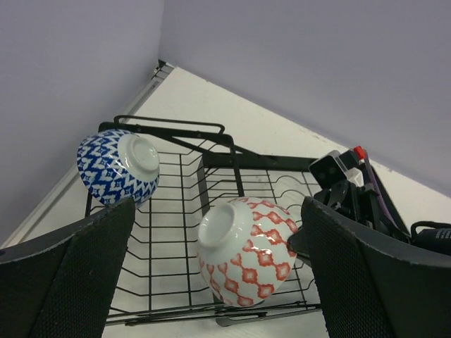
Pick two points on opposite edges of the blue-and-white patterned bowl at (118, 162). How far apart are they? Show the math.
True size ≈ 9.3 cm
Opposite edges: (78, 168), (158, 168)
Size in pixels = 158 − 78 = 80 px
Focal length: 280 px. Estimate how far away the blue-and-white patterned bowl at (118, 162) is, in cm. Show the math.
Distance from the camera = focal length × true size / size in pixels = 280 × 9.3 / 80 = 32.5 cm
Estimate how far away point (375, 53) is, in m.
0.586
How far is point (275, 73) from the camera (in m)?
0.678
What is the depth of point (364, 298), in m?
0.076
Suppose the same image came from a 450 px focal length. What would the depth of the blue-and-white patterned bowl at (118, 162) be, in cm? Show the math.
Distance from the camera = focal length × true size / size in pixels = 450 × 9.3 / 80 = 52.3 cm
